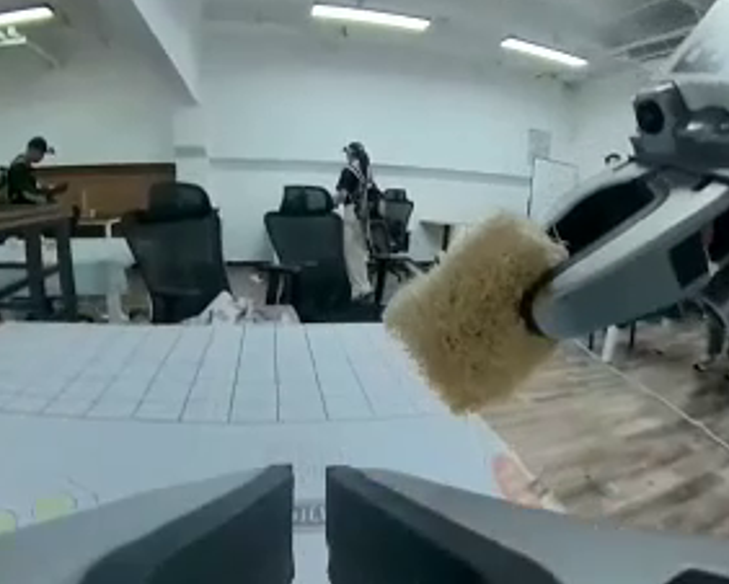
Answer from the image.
Looking at this photo, what's the depth of the spot at pixel 582,316 (m)? Format: JSON
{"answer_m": 0.146}
distance from the spot at pixel 84,202 to the spot at pixel 582,316 (m)? Format: JSON
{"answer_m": 5.339}
how far is the spot at pixel 601,264 from the spot at pixel 71,417 in real life
Answer in m. Format: JSON
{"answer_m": 0.603}
For this photo, is the spot at pixel 71,417 or the spot at pixel 394,16 closer to the camera? Format: JSON
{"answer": "spot at pixel 71,417"}
Any idea how far the spot at pixel 50,313 is from the spot at pixel 479,257 (m)? Format: JSON
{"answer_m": 1.732}
